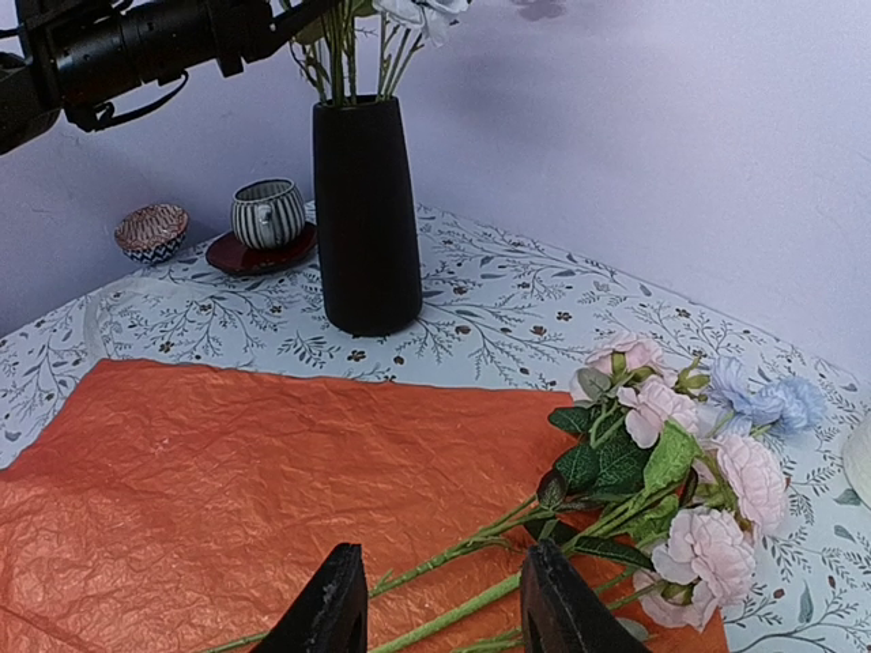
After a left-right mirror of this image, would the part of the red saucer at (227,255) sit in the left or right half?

right

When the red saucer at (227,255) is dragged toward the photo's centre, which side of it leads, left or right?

right

